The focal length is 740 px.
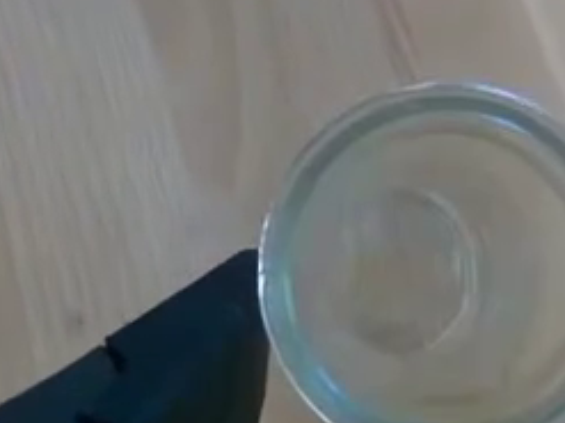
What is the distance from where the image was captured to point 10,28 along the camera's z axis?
247 mm

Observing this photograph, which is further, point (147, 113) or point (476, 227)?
point (147, 113)

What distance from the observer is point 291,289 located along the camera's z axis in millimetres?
95

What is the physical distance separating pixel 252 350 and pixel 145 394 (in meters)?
0.03

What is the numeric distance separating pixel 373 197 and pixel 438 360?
22 mm

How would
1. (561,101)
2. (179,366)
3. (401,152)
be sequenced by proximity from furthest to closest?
(561,101)
(401,152)
(179,366)

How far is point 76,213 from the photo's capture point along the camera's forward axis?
0.24 meters

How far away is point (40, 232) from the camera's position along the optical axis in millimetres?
242

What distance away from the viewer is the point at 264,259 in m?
0.10

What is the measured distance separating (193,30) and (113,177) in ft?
0.17

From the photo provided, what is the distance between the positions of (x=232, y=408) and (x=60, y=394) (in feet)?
0.08

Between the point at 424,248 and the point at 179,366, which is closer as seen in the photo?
the point at 179,366

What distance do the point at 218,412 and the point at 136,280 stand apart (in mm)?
161

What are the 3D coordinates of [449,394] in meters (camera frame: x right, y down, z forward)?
(0.021, 0.022, 0.092)

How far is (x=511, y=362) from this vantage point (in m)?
0.09

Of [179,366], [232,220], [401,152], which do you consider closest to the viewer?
[179,366]

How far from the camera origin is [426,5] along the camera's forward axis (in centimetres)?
28.3

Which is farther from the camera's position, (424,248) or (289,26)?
(289,26)

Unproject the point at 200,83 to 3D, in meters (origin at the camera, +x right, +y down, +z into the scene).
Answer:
(-0.026, -0.041, 0.242)

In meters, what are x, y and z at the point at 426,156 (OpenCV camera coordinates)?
(0.019, -0.007, 0.095)

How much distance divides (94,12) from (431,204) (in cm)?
18.1

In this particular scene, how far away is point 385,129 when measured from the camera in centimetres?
9.4

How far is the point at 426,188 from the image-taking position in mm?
96
